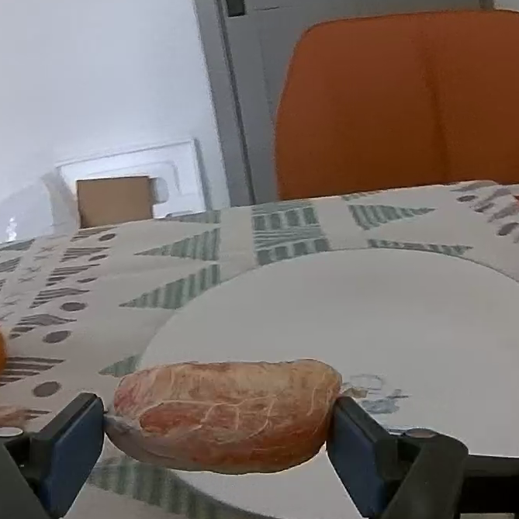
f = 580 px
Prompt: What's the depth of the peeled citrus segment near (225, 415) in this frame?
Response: 0.122 m

